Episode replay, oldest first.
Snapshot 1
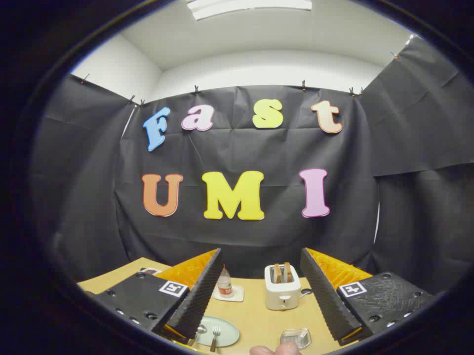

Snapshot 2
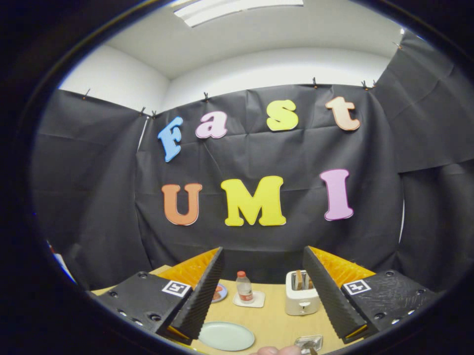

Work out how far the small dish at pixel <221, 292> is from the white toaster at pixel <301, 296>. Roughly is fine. 42 cm
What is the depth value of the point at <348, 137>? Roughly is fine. 75 cm
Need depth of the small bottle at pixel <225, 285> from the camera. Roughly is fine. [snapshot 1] 48 cm
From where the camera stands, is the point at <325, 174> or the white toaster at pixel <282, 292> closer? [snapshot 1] the white toaster at pixel <282, 292>
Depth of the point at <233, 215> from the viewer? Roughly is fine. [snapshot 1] 86 cm
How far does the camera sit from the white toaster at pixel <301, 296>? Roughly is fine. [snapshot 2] 34 cm
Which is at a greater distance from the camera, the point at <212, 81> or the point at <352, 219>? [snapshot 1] the point at <212, 81>
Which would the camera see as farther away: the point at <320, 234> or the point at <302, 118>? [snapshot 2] the point at <302, 118>
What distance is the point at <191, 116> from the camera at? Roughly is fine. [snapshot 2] 121 cm
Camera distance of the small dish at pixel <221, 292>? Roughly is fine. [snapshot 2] 57 cm
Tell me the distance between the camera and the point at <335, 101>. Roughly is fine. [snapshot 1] 92 cm
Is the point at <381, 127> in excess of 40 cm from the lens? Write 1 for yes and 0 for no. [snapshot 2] 1
